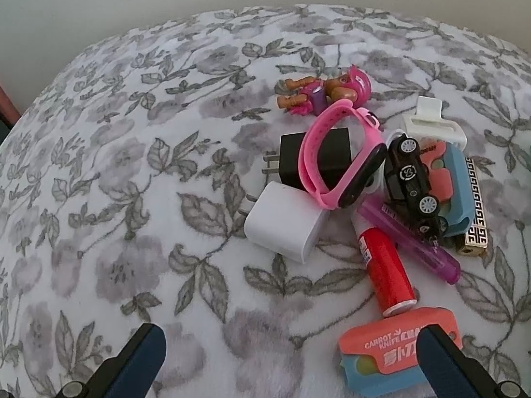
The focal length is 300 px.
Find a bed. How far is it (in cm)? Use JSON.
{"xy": [96, 248], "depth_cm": 22.4}
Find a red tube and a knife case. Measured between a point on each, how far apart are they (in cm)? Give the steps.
Red tube: pixel (387, 272), depth ≈ 16.2 cm
Knife case: pixel (387, 356), depth ≈ 14.5 cm
Difference across the image ≈ 4.4 cm
Depth difference = 16.2 - 14.5 = 1.7 cm
Straight-line distance = √(difference across the image² + depth difference²) = √(4.4² + 1.7²) = 4.7 cm
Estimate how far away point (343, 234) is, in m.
0.20
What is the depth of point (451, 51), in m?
0.29
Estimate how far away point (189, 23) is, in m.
0.41
